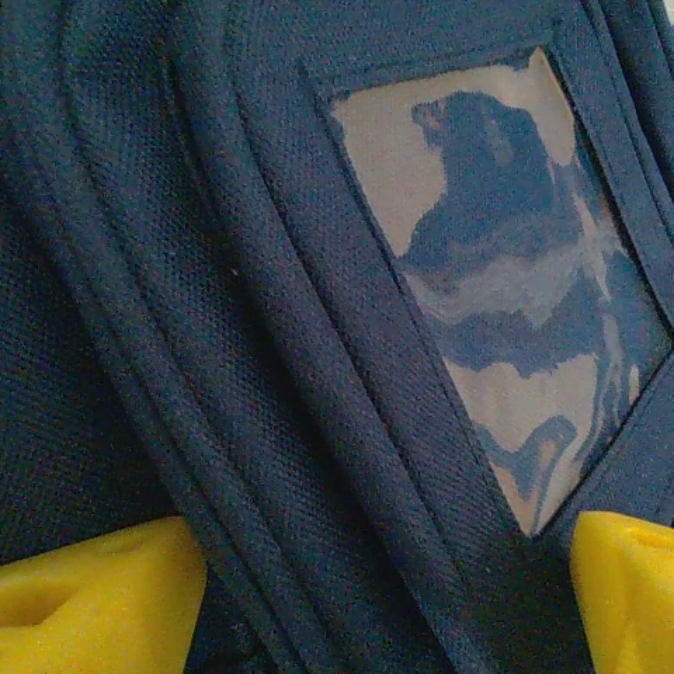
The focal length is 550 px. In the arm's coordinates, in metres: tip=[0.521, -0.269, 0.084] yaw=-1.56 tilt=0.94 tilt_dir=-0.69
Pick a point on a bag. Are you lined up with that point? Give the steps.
Bag: pixel (389, 287)
Where the gripper would land, going straight down: (384, 541)
Error right in the image ≈ -0.004 m
Error up in the image ≈ 0.042 m
Image right, in the arm's axes = (cos(yaw), sin(yaw)) = (cos(-1.56), sin(-1.56)) = (0.011, -1.000)
Image up, in the arm's axes = (-sin(yaw), cos(yaw)) = (1.000, 0.011)
Move = error right × image right + error up × image up = -0.004 × (0.011, -1.000) + 0.042 × (1.000, 0.011) = (0.042, 0.004) m
New position = tip + move = (0.521, -0.269) + (0.042, 0.004) = (0.563, -0.265) m
Length of the move = √(0.042² + 0.004²) = 0.042 m
Lined up (within 0.02 m)? 0.042 ≥ 0.02, so no
